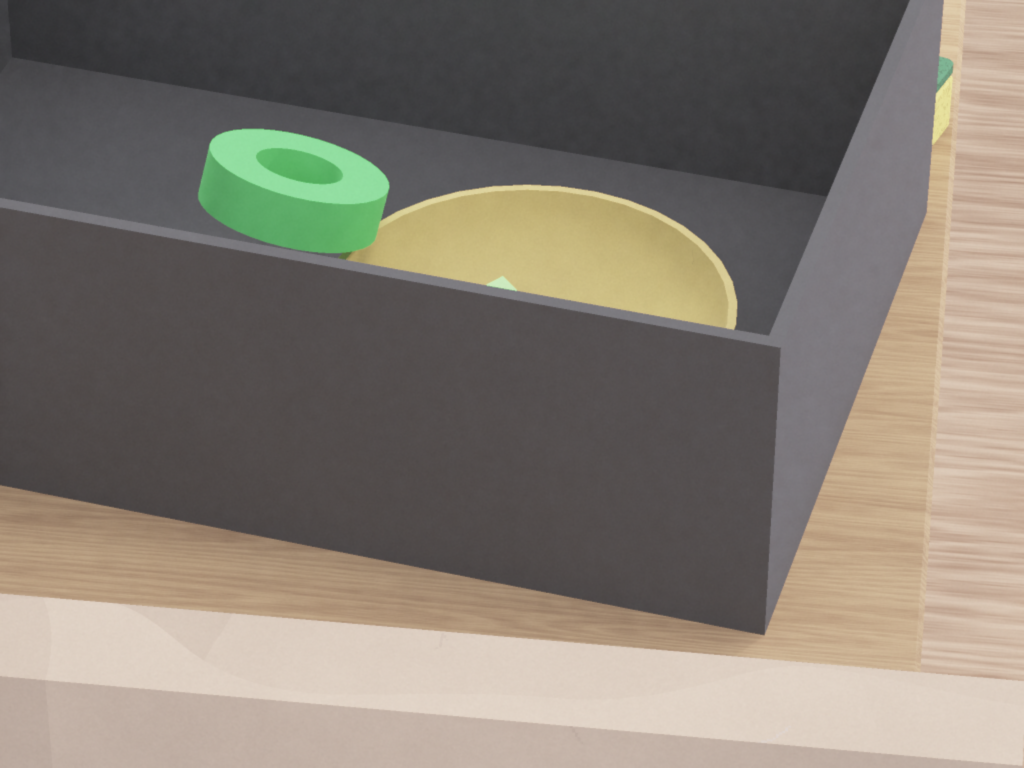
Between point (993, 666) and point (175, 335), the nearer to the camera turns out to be point (175, 335).
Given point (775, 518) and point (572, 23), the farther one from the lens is point (572, 23).
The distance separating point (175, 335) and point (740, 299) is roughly 25 cm.
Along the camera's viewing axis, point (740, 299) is 151 cm out.
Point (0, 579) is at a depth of 138 cm.
